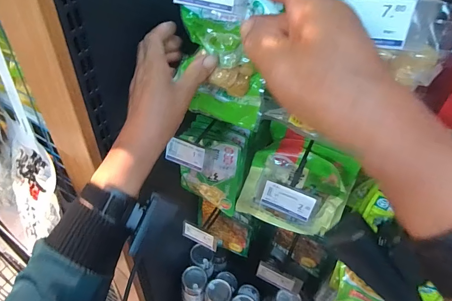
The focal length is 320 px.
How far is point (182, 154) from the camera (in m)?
0.49
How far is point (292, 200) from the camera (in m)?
0.43
